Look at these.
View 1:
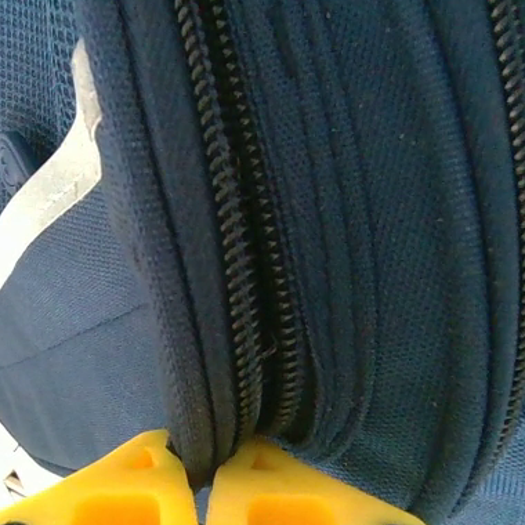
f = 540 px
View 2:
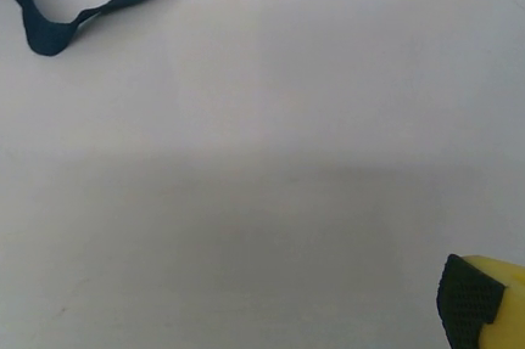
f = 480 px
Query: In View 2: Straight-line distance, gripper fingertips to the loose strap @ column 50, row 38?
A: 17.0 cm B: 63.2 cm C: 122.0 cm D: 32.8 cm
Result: A
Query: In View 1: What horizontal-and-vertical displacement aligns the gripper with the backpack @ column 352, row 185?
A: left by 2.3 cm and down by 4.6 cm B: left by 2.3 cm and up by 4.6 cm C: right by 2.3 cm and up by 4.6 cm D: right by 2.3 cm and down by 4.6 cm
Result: C
